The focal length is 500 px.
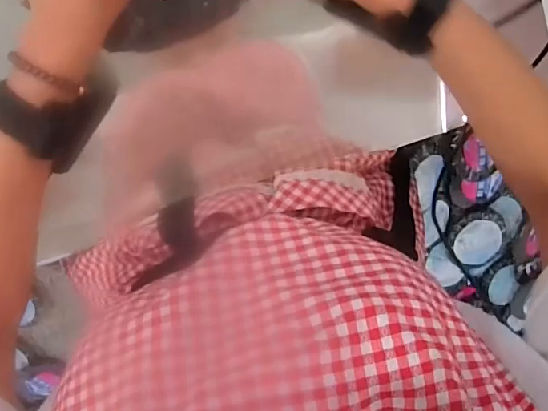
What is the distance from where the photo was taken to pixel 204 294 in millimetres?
232

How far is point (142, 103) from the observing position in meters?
0.482

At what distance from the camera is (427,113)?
1.504 ft

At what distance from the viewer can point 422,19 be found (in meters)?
0.252

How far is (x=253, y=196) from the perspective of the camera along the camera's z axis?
363 mm

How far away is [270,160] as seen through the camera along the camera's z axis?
41.0 cm

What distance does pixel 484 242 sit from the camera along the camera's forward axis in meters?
1.373

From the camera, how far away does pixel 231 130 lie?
0.439 m

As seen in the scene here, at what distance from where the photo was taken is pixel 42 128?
0.839ft

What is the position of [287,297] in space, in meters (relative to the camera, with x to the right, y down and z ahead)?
(0.007, 0.041, 0.221)

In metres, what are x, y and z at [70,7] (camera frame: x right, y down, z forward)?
(-0.112, -0.109, 0.241)
